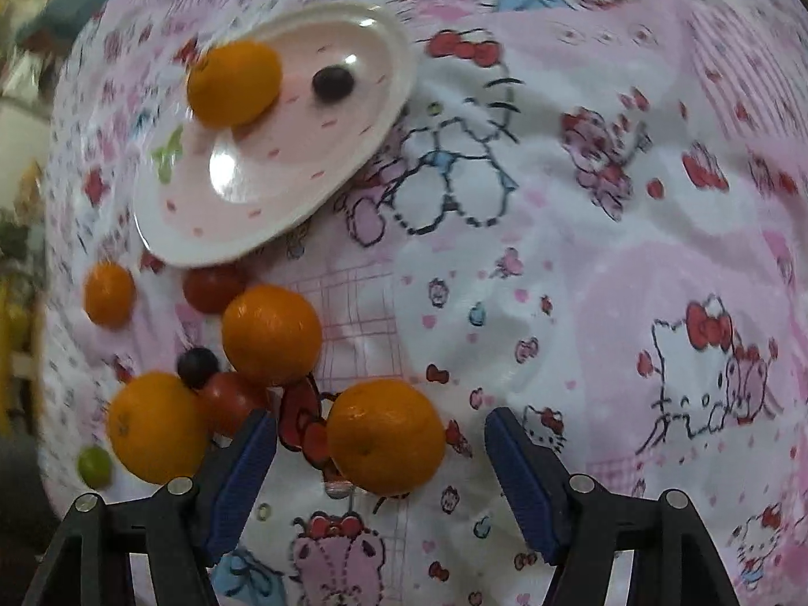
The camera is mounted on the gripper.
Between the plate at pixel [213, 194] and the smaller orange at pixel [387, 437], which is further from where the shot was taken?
plate

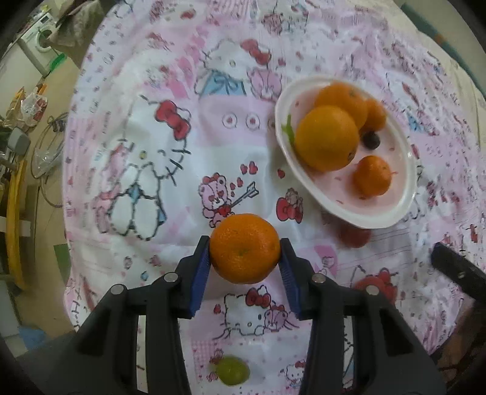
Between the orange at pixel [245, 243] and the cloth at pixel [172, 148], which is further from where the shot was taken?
cloth

